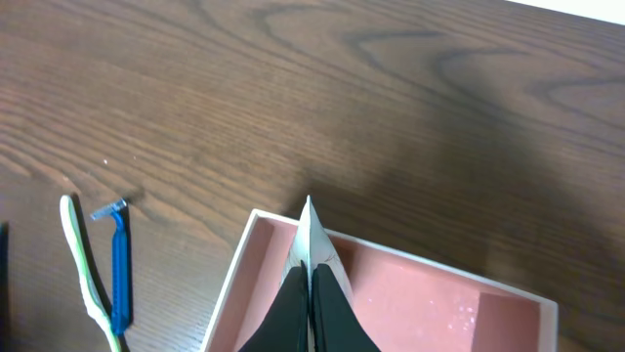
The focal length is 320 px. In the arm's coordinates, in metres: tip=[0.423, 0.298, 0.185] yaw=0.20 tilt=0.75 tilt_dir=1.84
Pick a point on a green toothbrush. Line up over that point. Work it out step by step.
Green toothbrush: at (96, 312)
Going straight down, the gripper lands at: (324, 284)
Gap right in the picture ≈ -0.195 m
Gap up in the picture ≈ -0.025 m
Picture right, in the arm's axes = (cos(yaw), sin(yaw)) = (cos(0.20), sin(0.20)) = (0.980, 0.199)
Picture up, in the arm's axes = (-sin(yaw), cos(yaw)) = (-0.199, 0.980)
Move = gap right × picture right + gap up × picture up = -0.195 × (0.980, 0.199) + (-0.025) × (-0.199, 0.980) = (-0.186, -0.063) m
New position = tip + move = (0.423, 0.298) + (-0.186, -0.063) = (0.237, 0.235) m
Distance to move = √((-0.186)² + (-0.063)²) = 0.196 m
Lined up already (within 0.02 m)? 0.196 ≥ 0.02, so no
